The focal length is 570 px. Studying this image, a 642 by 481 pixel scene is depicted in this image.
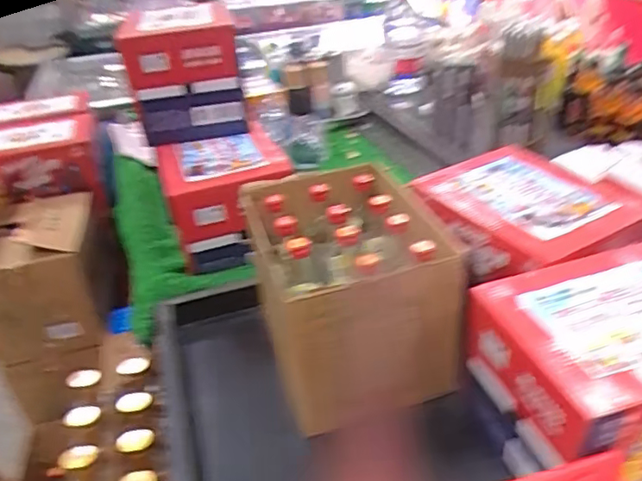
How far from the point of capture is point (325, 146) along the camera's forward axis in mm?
1421

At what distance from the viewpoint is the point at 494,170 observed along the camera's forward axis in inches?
37.44

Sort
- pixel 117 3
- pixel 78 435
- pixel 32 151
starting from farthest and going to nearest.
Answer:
pixel 117 3 > pixel 32 151 > pixel 78 435

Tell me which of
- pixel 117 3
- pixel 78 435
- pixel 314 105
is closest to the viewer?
pixel 78 435

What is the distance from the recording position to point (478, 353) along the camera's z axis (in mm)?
743

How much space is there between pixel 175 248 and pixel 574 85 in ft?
3.388

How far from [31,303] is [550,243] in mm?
1005

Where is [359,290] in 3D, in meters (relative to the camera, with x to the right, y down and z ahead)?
(0.048, 0.063, 0.709)

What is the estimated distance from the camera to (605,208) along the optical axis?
0.806m

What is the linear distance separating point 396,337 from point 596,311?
25.1 cm

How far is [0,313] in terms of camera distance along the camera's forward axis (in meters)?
1.176

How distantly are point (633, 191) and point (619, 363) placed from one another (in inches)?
19.85

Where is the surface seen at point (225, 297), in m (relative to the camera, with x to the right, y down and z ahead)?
(-0.170, 0.103, 1.025)

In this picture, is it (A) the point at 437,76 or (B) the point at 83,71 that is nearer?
(A) the point at 437,76

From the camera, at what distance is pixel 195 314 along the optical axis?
39.86 inches

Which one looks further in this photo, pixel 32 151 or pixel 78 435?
pixel 32 151

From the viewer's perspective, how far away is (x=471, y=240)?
0.842 metres

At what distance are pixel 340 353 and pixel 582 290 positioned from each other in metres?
0.314

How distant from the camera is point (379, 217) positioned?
0.909 metres

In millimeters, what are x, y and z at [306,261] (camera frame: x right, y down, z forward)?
(-21, 32, 860)

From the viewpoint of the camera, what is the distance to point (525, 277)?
715 millimetres

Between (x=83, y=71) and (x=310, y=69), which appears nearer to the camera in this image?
(x=310, y=69)

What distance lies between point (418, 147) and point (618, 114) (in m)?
0.467
